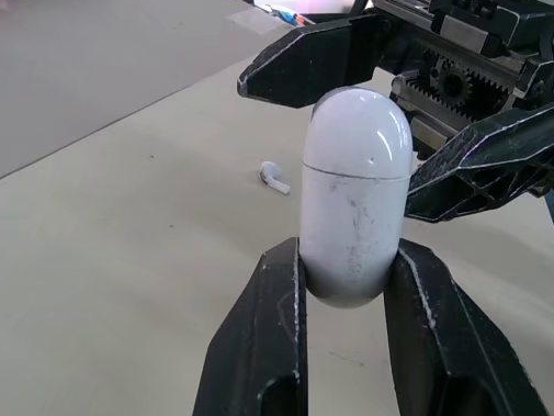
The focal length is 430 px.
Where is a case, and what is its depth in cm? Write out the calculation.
Pixel: (354, 197)
Opposite edges: (333, 305), (369, 90)
Span in pixels = sqrt((369 - 333)^2 + (305 - 90)^2) = 218 px
Real span ≈ 4.3 cm
Distance from the camera = focal length * real span / span in pixels = 430 * 4.3 / 218 = 8.5 cm
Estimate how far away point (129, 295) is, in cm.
19.6
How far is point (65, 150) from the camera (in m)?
0.255
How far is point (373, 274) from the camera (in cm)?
8.6
